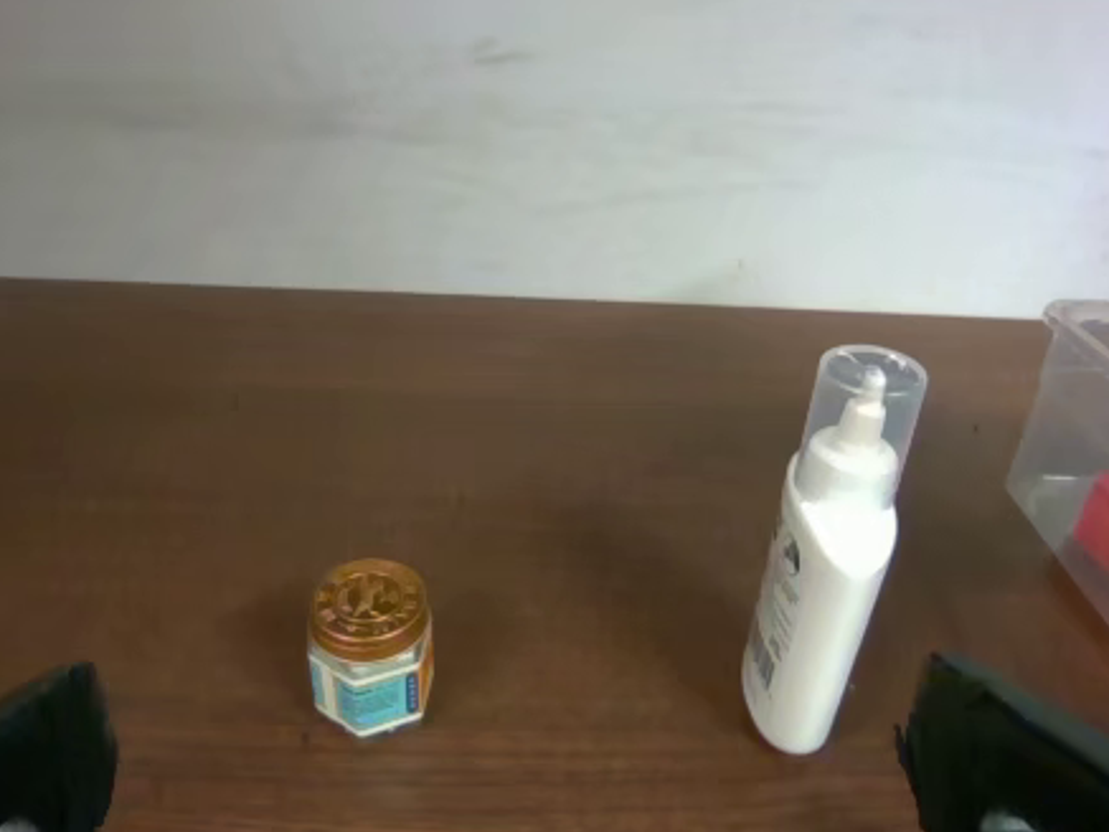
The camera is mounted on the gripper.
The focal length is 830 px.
From one end to the other, the small gold-lidded jar near (371, 658) is roughly 6 centimeters.
A gripper closing on the white bottle near (838, 523) needs an opening of about 3 centimeters.
